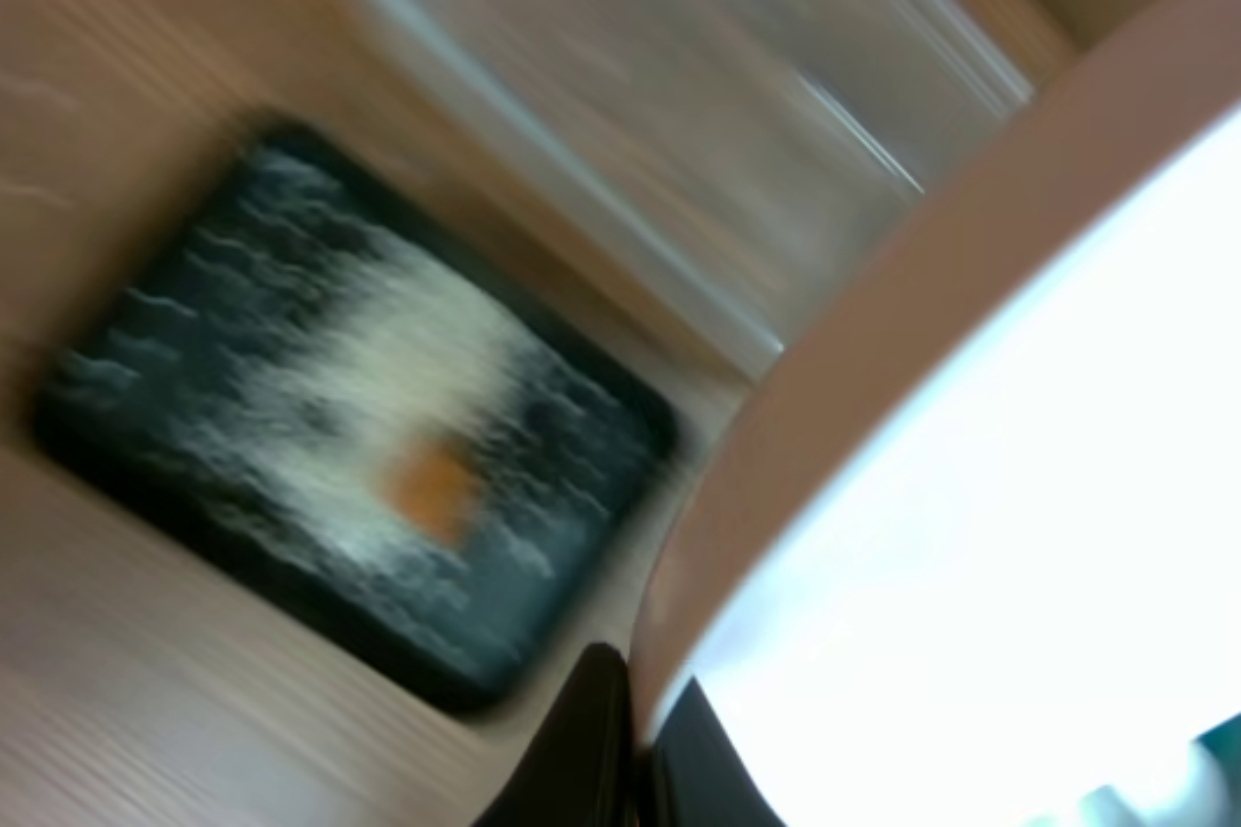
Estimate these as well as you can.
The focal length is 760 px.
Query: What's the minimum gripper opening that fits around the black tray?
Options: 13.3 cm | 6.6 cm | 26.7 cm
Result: 26.7 cm
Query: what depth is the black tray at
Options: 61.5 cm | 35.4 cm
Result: 35.4 cm
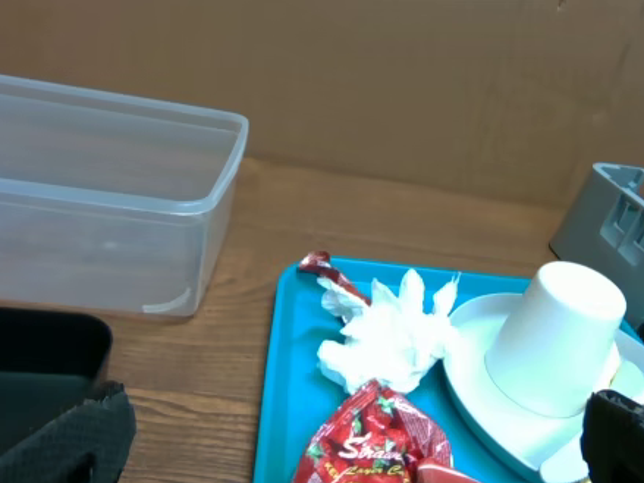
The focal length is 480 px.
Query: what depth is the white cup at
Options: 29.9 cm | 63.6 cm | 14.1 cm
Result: 29.9 cm
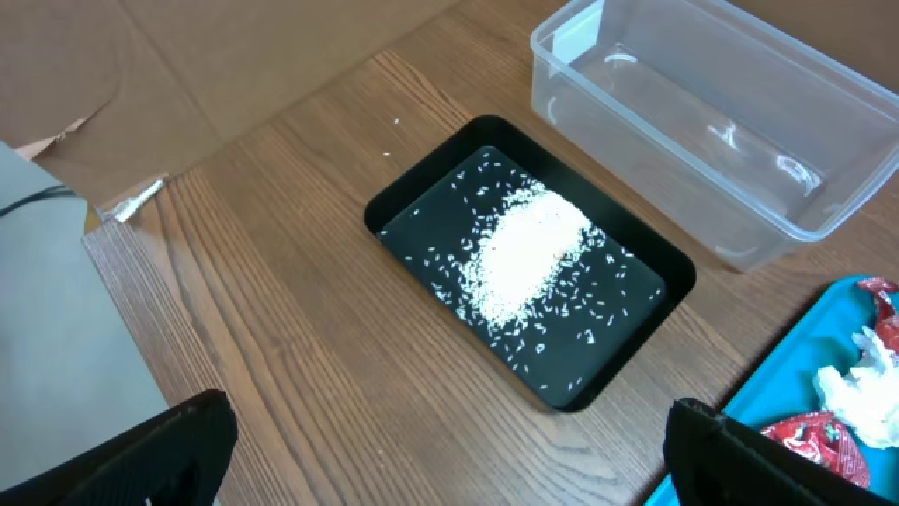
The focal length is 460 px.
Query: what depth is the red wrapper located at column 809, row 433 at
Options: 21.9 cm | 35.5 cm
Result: 35.5 cm
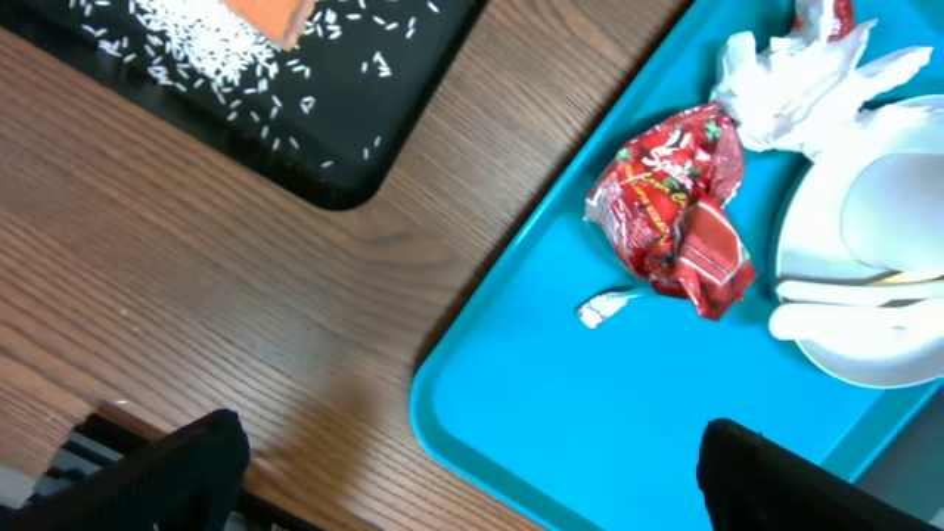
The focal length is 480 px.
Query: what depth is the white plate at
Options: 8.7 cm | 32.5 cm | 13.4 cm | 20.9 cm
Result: 32.5 cm
